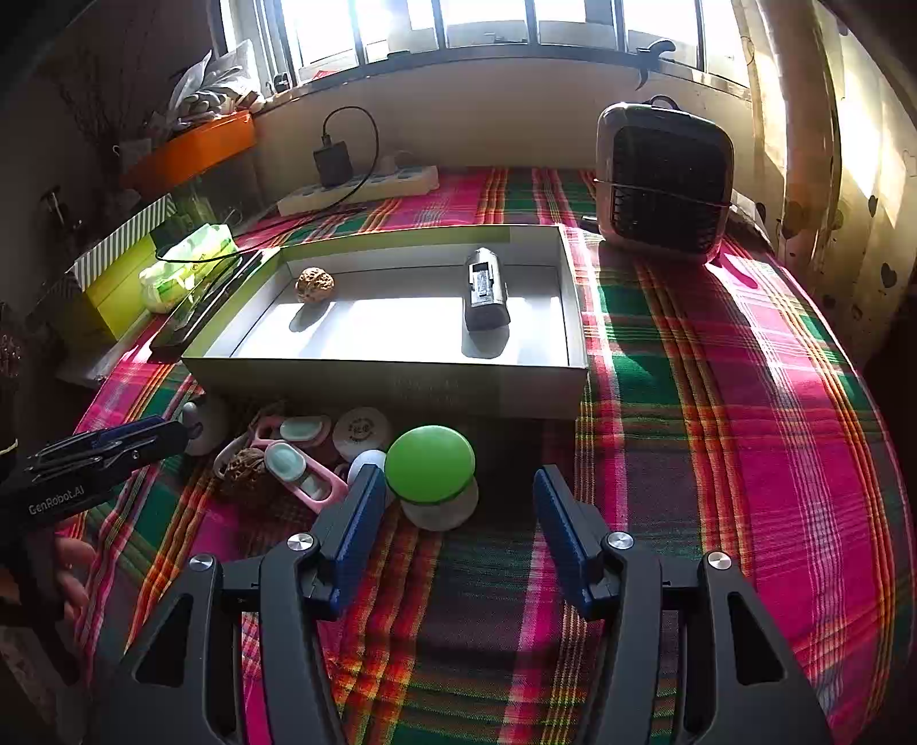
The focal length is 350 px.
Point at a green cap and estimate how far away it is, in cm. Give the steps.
Pixel: (431, 461)
Edge pixels: (385, 464), (474, 464)
Size in pixels = 474 - 385 = 89 px
Actual size ≈ 3.3 cm
Depth = focal length * actual size / size in pixels = 350 * 3.3 / 89 = 13.0 cm
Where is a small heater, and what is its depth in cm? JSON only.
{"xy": [663, 164], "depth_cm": 19.5}
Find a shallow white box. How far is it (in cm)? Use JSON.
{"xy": [390, 342], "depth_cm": 21.6}
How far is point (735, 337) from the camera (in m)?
0.189
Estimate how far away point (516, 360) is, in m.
0.193
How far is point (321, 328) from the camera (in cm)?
23.8
